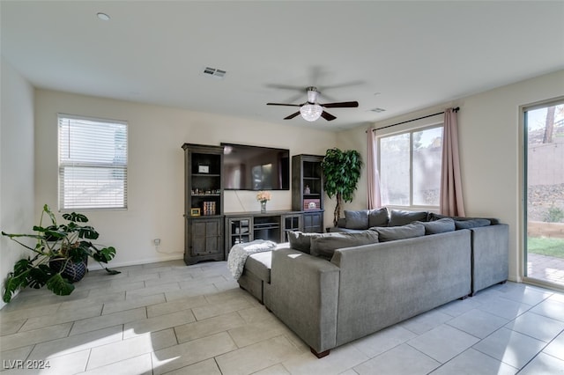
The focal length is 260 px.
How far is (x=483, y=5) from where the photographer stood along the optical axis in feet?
6.76

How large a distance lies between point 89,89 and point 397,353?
498 cm

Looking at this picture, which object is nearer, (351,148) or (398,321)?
(398,321)

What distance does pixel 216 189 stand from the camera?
500 cm

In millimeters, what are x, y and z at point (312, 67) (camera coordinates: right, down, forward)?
(366, -1450, 3115)

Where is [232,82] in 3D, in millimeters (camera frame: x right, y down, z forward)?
(-687, -1452, 3564)

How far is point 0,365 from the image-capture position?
73.7 inches

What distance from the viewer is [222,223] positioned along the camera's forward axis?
15.3 ft

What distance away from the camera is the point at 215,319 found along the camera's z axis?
254cm

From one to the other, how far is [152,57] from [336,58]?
6.75 feet

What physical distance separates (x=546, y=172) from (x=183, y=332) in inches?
188

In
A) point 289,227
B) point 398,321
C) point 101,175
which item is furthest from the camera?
point 289,227

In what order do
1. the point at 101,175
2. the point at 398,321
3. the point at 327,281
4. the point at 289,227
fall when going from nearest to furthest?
the point at 327,281, the point at 398,321, the point at 101,175, the point at 289,227

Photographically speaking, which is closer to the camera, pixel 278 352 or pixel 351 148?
pixel 278 352

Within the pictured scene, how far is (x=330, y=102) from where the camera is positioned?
4352 mm

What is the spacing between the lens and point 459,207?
411cm

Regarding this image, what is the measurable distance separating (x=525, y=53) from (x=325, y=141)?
13.2 ft

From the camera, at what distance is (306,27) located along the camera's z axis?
235 centimetres

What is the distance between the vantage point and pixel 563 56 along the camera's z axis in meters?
2.90

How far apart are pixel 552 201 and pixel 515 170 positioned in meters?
0.55

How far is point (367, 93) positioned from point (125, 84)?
11.6 feet

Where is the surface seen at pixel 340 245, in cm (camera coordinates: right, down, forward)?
(50, 50, 222)

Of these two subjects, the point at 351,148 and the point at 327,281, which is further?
the point at 351,148
